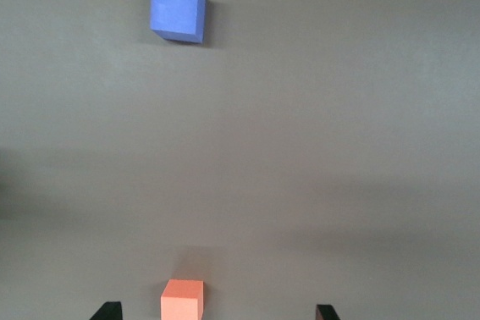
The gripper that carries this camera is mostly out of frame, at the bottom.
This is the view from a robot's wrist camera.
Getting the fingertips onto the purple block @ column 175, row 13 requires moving 3 in left, 10 in up and 11 in forward.
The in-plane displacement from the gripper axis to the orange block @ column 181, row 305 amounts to 3 in left and 7 in down.
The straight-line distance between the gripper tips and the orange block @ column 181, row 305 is 16 in.
